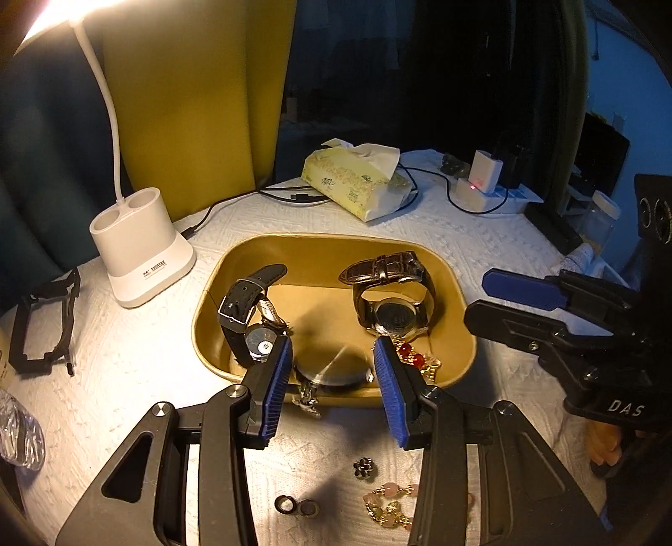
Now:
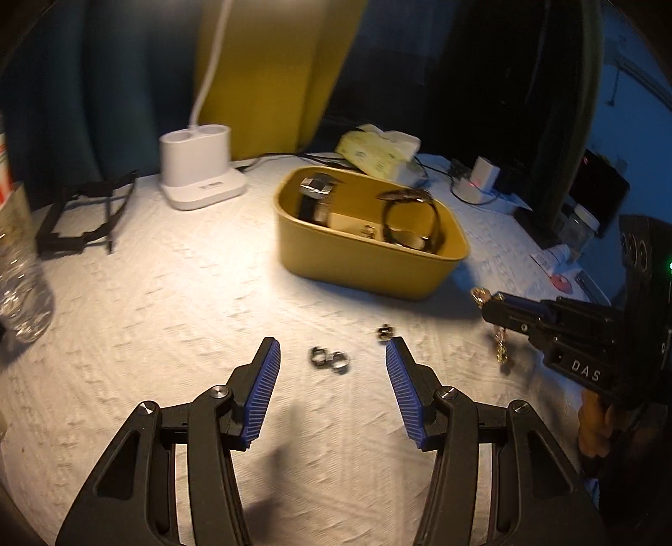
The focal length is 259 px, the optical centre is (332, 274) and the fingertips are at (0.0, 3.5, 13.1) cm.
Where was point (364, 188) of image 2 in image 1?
[327, 249]
